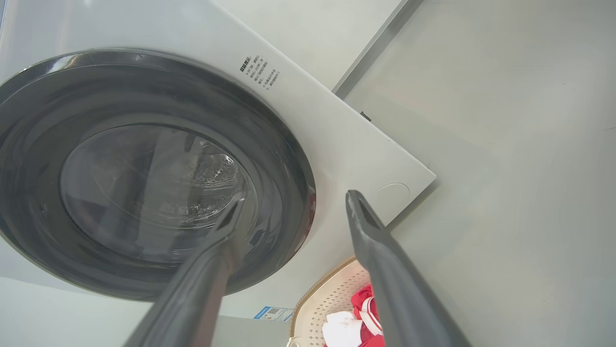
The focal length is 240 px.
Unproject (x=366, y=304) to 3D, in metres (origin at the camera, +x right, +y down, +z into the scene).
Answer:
(0.114, 0.217, 0.460)

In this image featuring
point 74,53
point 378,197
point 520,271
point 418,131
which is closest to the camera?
point 74,53

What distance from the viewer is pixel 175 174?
418mm

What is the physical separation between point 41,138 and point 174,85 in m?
0.183

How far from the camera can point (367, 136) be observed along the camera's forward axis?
422 millimetres

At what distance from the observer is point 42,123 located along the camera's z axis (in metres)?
0.274

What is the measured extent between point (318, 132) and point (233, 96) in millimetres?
143

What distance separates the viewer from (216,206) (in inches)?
18.50

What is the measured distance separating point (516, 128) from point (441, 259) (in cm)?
29.9

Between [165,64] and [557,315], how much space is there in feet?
2.016

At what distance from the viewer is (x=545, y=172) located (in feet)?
1.300

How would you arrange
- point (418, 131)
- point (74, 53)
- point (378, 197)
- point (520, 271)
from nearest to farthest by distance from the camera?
point (74, 53) → point (520, 271) → point (378, 197) → point (418, 131)

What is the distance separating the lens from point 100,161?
35.5 cm

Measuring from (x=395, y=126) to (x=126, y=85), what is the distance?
0.679 m

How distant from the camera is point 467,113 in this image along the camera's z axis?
56.2 cm

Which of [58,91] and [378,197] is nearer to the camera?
[58,91]

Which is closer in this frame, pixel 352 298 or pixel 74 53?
pixel 74 53

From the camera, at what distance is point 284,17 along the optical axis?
784 millimetres

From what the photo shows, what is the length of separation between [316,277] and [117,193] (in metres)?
0.462

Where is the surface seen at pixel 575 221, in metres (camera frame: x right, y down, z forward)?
(0.403, 0.045, 0.341)

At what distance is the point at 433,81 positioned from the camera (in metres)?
0.692

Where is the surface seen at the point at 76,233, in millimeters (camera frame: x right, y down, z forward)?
(-395, 71, 394)

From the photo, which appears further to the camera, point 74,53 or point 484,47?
point 484,47
